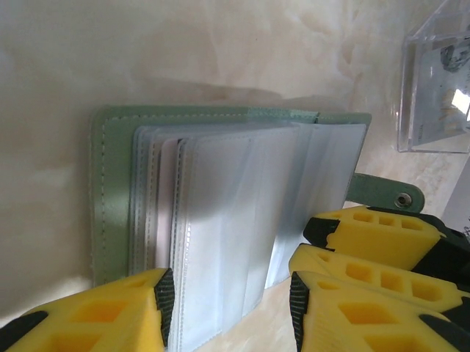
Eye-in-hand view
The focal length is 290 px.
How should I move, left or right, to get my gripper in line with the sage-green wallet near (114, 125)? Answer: left
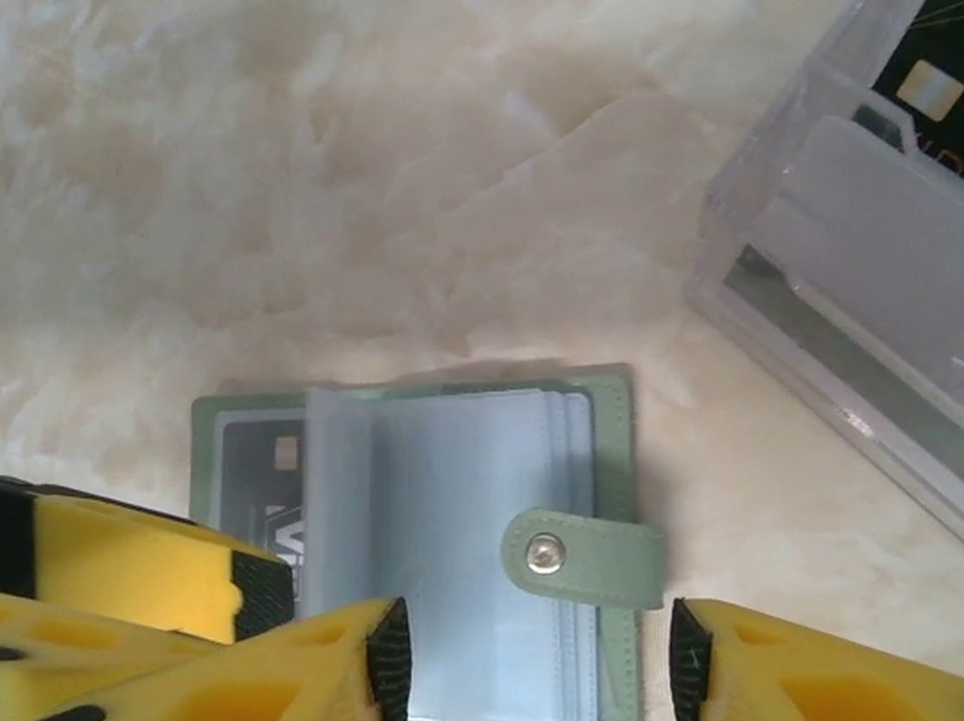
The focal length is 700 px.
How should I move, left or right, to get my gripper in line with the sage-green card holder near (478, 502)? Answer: left
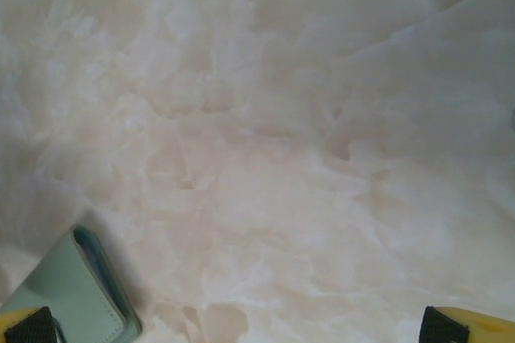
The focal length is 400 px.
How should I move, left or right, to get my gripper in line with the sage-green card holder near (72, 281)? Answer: left
